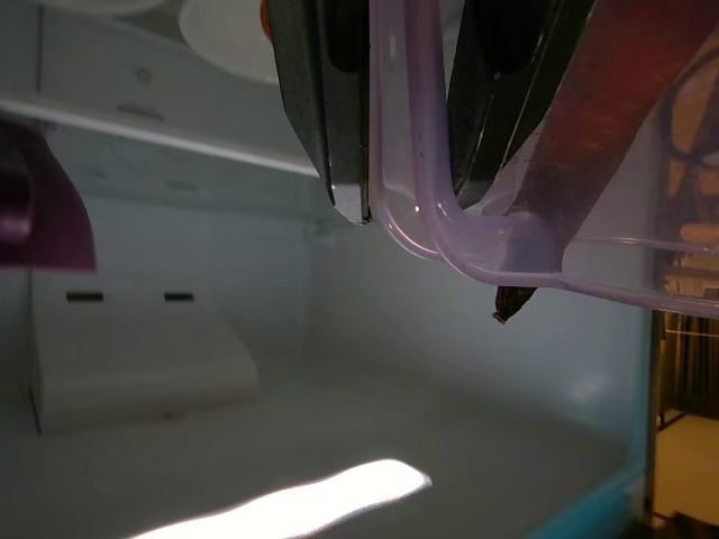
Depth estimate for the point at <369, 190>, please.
Approx. 8.4 cm
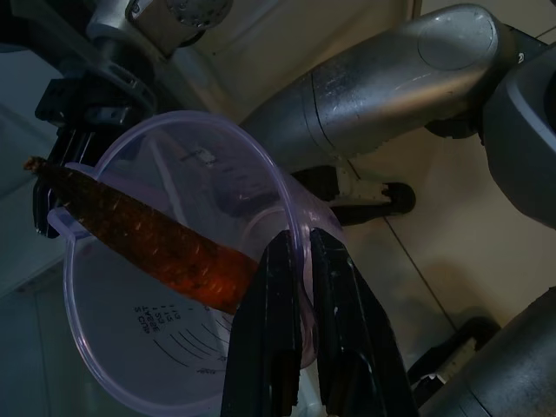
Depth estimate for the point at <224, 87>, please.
Approx. 55.9 cm
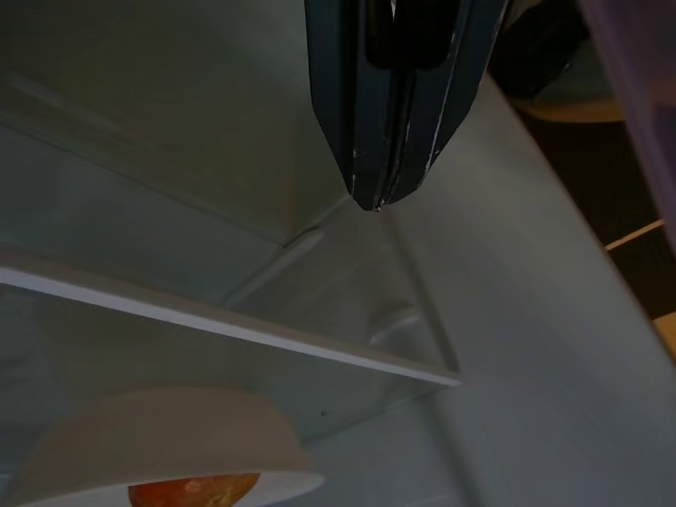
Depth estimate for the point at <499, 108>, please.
Approx. 34.0 cm
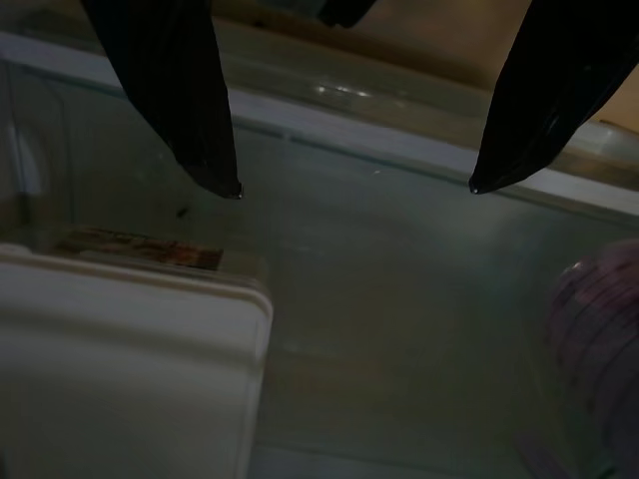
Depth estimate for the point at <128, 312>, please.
Approx. 19.7 cm
